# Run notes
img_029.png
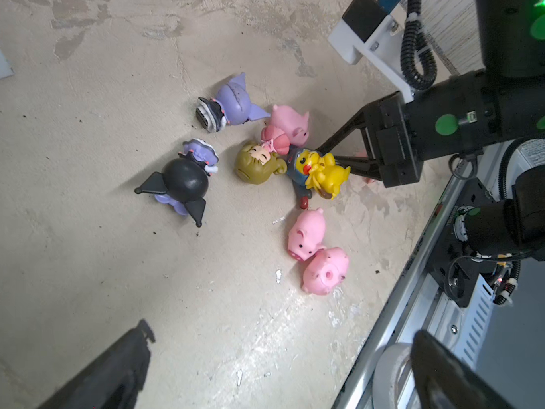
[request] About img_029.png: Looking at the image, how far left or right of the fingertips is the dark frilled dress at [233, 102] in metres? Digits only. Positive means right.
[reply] -0.039
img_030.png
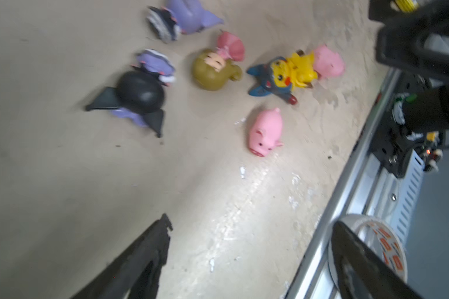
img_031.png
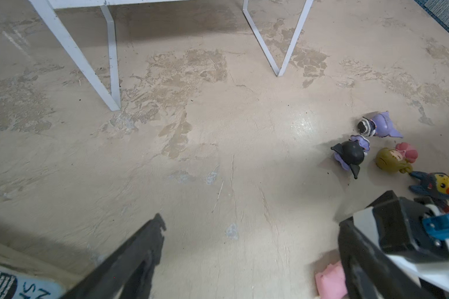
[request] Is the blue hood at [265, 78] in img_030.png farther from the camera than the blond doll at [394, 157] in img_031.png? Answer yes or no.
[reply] no
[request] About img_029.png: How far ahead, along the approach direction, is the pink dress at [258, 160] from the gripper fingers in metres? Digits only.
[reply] 0.164
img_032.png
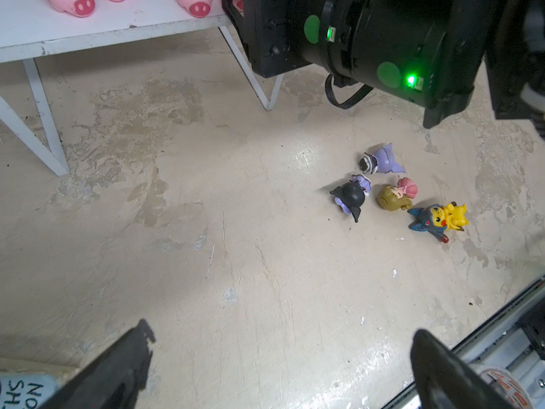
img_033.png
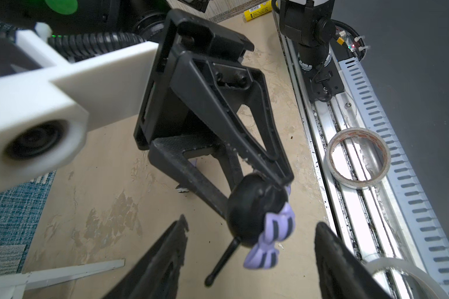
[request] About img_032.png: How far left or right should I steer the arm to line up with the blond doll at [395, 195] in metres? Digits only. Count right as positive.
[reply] +0.170
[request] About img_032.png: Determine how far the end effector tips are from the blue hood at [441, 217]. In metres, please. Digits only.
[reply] 0.373
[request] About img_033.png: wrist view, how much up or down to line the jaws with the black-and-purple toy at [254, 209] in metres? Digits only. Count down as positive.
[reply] -0.013
